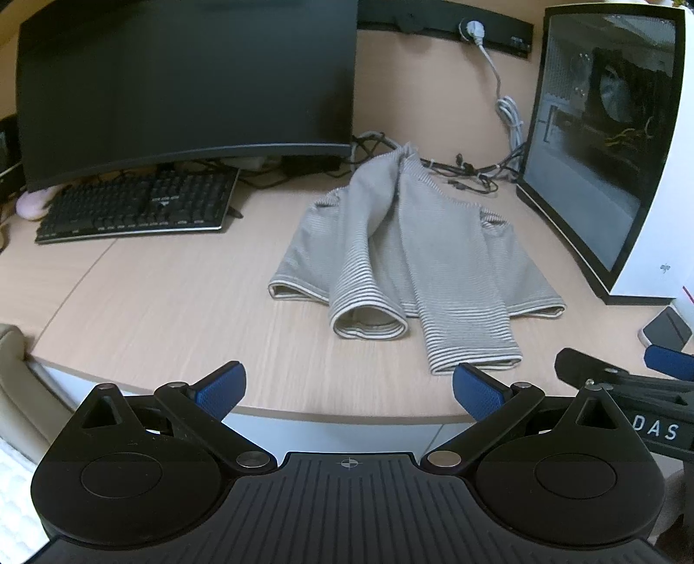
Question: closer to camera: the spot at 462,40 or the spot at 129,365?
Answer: The spot at 129,365.

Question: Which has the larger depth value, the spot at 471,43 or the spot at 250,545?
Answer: The spot at 471,43.

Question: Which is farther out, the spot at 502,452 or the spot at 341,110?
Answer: The spot at 341,110.

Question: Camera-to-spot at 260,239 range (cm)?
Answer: 41.6 cm.

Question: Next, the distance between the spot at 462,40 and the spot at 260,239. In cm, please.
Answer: 53.0 cm.

